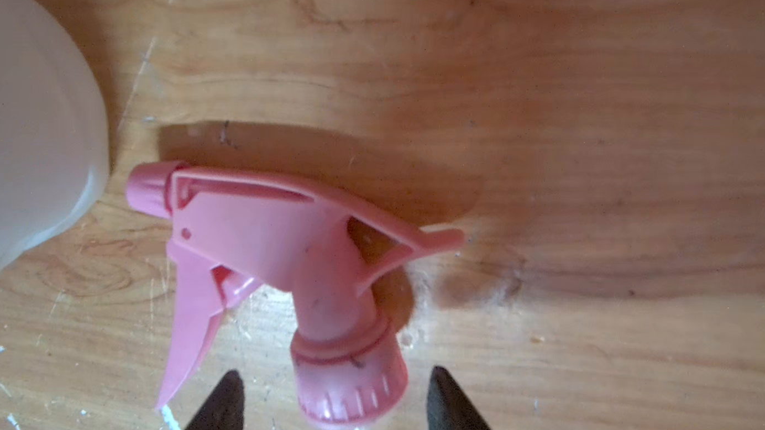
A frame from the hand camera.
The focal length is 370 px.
<question>Would a gripper nudging the pink bottle seen at (258, 229) straight to the image's vertical midline push it left or right?
(A) right (B) left</question>
<answer>A</answer>
<question>Hooking the pink bottle seen at (258, 229) and towing it rightward across the picture would take it which way, away from the centre or toward the centre?
(A) toward the centre (B) away from the centre</question>
<answer>A</answer>
